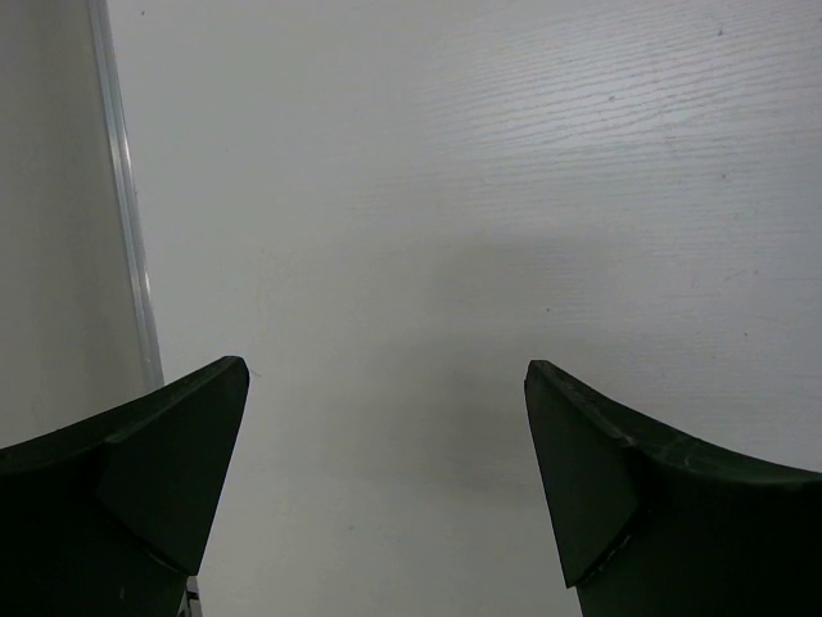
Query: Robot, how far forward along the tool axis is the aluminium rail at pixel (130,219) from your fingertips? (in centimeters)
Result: 22.6 cm
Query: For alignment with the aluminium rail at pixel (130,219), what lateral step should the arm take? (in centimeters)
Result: Left 21.2 cm
